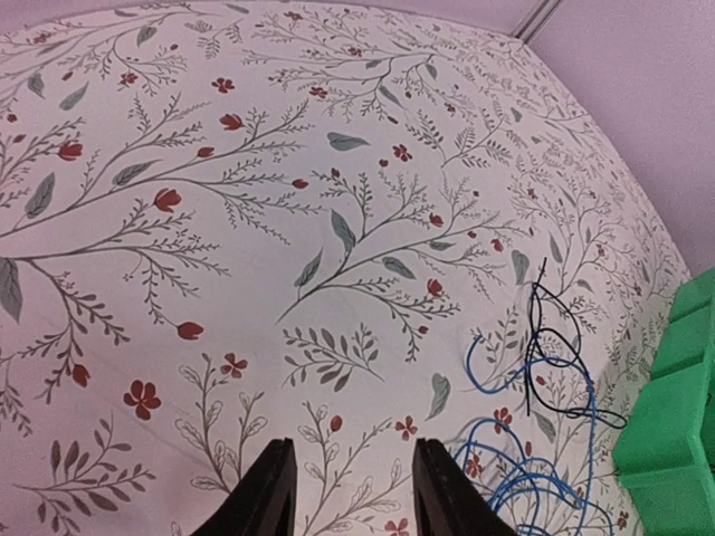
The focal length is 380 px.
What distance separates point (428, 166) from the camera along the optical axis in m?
0.284

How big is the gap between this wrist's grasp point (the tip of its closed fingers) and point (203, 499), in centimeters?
9.0

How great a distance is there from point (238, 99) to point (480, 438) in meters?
0.268

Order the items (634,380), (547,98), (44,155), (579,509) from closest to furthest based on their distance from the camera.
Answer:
(44,155) < (579,509) < (634,380) < (547,98)

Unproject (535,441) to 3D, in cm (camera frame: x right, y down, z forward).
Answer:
(11.8, 11.6, 20.9)

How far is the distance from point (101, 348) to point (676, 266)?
2.242ft

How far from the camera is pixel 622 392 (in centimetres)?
26.4

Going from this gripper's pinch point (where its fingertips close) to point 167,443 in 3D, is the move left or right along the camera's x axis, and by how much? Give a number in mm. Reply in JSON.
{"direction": "left", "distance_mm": 81}

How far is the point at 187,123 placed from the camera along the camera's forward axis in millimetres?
216

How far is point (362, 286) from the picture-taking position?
21.3 centimetres

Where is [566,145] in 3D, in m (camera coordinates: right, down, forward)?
(0.276, -0.152, 0.427)

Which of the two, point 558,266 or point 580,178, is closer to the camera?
point 558,266

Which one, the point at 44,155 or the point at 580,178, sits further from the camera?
the point at 580,178

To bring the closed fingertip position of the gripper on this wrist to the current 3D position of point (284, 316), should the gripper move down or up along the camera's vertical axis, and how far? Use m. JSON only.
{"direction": "up", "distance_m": 0.025}

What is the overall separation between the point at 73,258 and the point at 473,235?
254mm

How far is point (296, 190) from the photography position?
22.5 cm

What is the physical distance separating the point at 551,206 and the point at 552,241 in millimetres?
48

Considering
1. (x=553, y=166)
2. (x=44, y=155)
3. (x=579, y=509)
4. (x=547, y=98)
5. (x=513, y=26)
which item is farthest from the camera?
(x=513, y=26)

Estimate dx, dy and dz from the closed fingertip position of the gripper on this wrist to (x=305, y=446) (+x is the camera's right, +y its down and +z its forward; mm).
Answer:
(-23, 33, 68)

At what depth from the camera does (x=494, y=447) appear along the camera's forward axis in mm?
197

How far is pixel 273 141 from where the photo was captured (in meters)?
0.236

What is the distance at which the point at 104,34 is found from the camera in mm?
225

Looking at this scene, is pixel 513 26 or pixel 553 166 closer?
pixel 553 166

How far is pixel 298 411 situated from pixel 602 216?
1.324 ft

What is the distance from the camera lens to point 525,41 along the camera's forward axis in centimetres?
63.0

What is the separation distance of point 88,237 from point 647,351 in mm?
476

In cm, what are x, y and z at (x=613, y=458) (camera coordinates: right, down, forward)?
(20.7, 15.6, 22.8)
